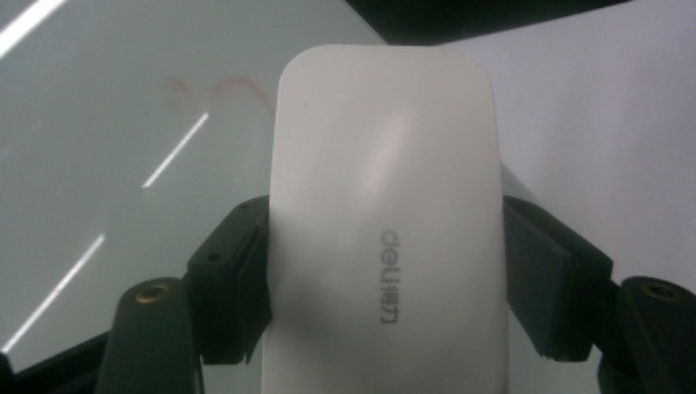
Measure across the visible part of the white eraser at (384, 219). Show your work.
Physical span: about 5.7 cm
Endpoints: (271, 219), (501, 219)
Apparent span = 501 - 271 = 230 px
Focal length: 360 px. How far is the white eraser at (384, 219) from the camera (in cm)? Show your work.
Distance = focal length * physical span / apparent span = 360 * 5.7 / 230 = 8.9 cm
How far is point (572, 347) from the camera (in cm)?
7.0
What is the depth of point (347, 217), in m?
0.086
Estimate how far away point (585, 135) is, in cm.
28.3
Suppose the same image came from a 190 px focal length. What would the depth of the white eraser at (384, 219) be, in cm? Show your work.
Distance = focal length * physical span / apparent span = 190 * 5.7 / 230 = 4.7 cm
